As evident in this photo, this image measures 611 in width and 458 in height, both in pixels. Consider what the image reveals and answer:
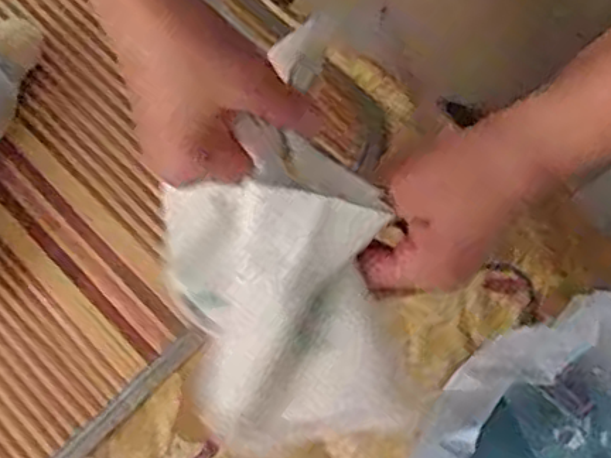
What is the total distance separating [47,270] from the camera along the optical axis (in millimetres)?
631

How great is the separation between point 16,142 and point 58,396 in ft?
0.686

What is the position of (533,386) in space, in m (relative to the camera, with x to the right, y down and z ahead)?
(0.141, 0.099, 0.537)

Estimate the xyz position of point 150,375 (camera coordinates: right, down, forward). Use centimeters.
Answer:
(-12.0, 11.2, 61.5)

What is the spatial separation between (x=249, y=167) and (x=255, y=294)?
6.1 cm

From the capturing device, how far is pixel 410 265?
40.9 cm

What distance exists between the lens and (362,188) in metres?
0.392

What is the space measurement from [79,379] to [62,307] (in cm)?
5.8

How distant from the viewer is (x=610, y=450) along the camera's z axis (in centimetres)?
52.7

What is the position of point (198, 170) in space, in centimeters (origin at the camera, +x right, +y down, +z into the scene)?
(-4.9, -2.7, 36.4)

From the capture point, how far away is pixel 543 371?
1.762ft

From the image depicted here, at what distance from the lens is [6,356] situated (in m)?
0.624

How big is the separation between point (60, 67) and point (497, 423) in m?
0.448

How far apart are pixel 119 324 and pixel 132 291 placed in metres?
0.027

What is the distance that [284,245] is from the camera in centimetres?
37.8

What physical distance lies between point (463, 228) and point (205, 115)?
13.2 cm

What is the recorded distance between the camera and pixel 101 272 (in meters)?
0.631

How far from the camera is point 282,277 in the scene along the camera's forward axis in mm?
384

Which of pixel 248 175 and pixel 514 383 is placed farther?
pixel 514 383
